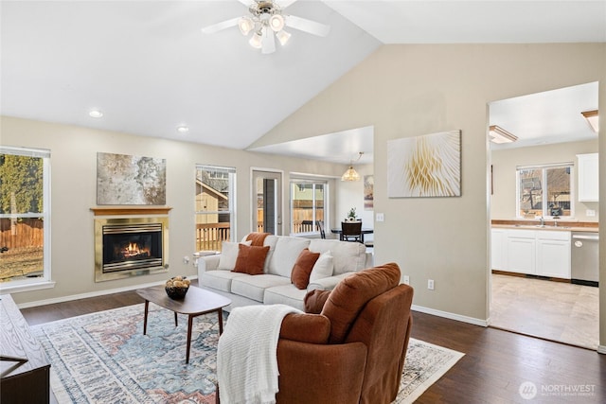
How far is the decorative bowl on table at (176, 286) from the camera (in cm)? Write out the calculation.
Edges: (164, 286), (189, 286)
Physical size ≈ 23.1 cm
Size in pixels = 189 - 164 = 25 px
Focal length ≈ 330 px
Distance from the camera = focal length * physical size / size in pixels = 330 * 23.1 / 25 = 304.9 cm
